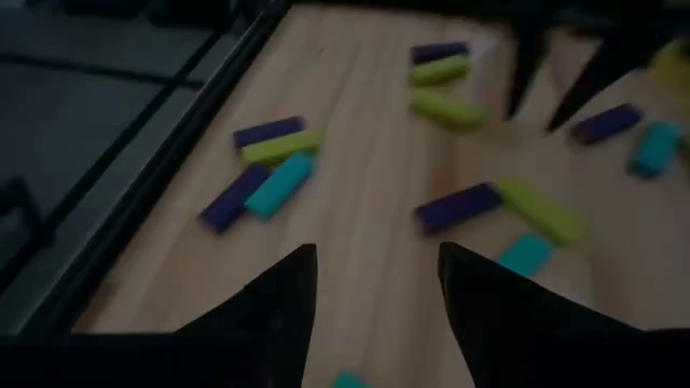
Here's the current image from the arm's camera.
If horizontal pixel positions are counted from the image's right edge, is the purple block at column 472, row 201's value larger or smaller than the gripper's?
=> Smaller
Scanning the photo from top to bottom, do you reach the purple block at column 472, row 201 after the small yellow-green oblong block at column 432, row 73?
=> Yes
Hit the purple block at column 472, row 201 from its left side, as seen in the image: would it move toward the picture's middle?
=> No
Would at least one of these be false in the camera view: 'the small yellow-green oblong block at column 432, row 73 is right of the gripper', 'the gripper is left of the small yellow-green oblong block at column 432, row 73'?
=> No
